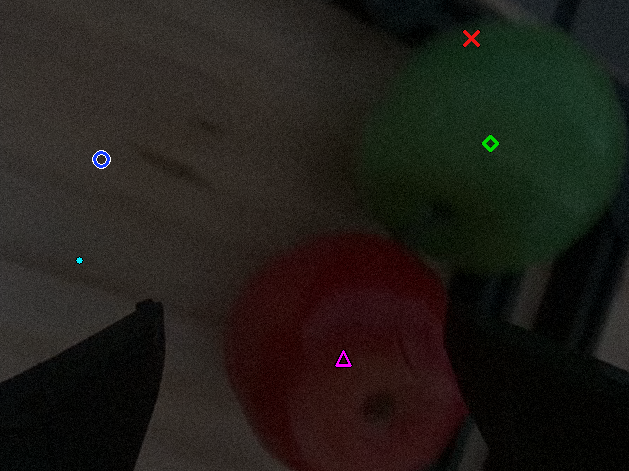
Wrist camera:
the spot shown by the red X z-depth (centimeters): 15
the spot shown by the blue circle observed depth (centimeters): 16
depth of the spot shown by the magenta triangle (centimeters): 13
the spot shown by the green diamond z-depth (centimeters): 14
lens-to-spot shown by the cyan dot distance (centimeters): 16
